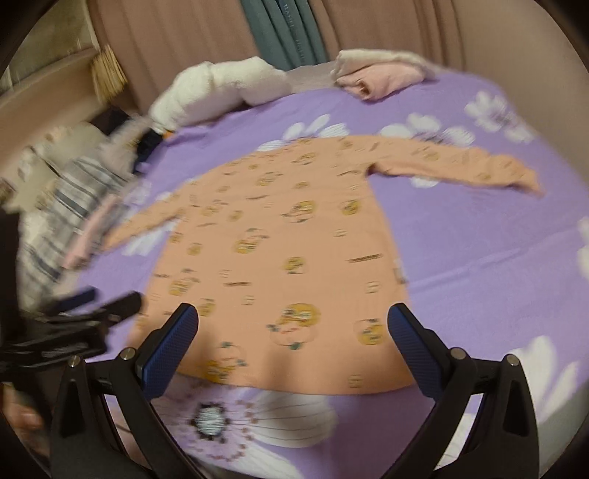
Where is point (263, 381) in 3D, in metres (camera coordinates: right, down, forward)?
(-0.029, 0.129, 0.177)

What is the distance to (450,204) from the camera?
0.255m

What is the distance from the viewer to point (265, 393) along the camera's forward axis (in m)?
0.170

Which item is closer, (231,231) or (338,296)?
(338,296)

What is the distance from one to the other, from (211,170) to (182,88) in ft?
1.107

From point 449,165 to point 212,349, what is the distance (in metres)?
0.438

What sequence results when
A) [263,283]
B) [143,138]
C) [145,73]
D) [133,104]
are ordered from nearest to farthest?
[263,283] < [143,138] < [145,73] < [133,104]

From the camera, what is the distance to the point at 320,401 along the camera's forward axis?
15.5 centimetres

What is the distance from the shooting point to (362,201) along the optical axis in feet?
0.958

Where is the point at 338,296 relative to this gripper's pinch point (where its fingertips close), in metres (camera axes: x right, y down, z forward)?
(0.042, 0.020, 0.089)

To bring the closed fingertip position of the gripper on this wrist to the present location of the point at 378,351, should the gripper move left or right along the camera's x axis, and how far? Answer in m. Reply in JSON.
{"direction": "right", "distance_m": 0.072}

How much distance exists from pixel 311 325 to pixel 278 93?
638mm

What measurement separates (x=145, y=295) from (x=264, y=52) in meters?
1.411

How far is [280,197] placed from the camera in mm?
353

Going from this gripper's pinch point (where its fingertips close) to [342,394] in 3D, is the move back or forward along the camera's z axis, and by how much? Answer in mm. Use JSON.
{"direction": "forward", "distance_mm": 26}

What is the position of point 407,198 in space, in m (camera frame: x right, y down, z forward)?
(0.156, -0.059, 0.283)

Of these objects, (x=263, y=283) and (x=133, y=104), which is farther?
(x=133, y=104)

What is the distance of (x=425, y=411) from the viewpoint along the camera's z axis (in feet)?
0.401

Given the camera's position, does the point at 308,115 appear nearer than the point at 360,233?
No

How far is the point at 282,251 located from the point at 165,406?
0.788 feet

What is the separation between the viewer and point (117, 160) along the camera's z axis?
75.9 centimetres

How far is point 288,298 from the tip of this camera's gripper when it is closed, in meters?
0.104

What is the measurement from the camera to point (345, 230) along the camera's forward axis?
0.272m

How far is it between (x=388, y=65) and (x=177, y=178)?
0.667m

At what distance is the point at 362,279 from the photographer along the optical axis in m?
0.224

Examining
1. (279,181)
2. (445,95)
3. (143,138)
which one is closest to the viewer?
(279,181)

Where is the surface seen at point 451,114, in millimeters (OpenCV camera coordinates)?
(412, -331, 418)
